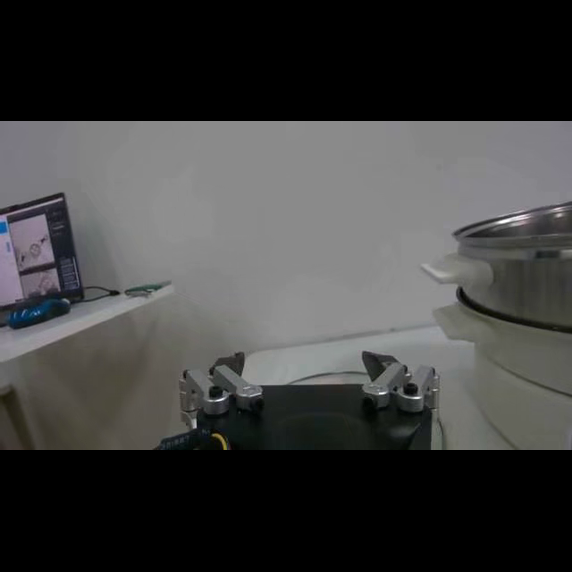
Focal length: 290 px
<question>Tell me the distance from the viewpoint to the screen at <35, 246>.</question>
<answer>711 mm</answer>
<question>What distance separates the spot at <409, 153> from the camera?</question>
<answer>571 mm</answer>
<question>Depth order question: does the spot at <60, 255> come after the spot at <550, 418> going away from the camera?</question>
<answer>Yep</answer>
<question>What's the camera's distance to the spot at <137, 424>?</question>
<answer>849 mm</answer>
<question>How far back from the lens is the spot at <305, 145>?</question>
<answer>610 mm</answer>
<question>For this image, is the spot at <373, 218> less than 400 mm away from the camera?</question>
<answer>Nope</answer>
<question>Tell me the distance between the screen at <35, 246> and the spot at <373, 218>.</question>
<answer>804 mm</answer>
